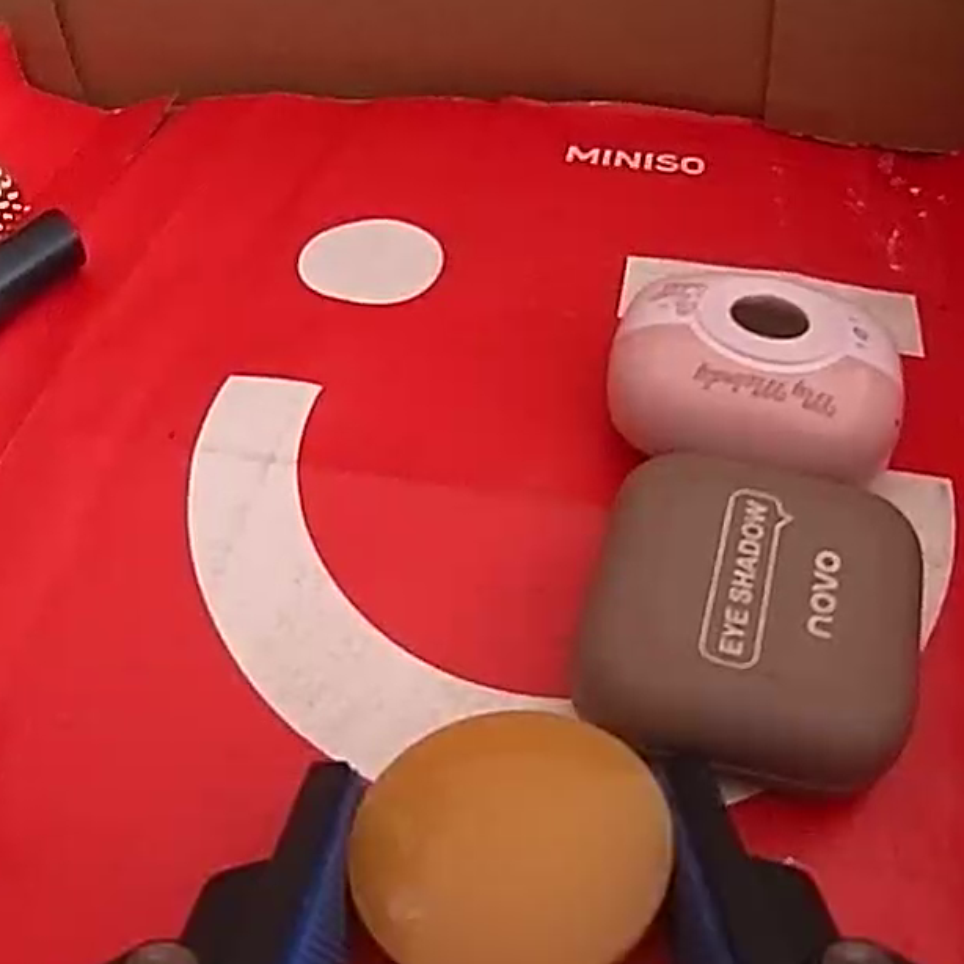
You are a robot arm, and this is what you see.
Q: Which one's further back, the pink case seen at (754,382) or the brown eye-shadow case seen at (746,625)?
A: The pink case
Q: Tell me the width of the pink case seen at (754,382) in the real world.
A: 5.0 cm
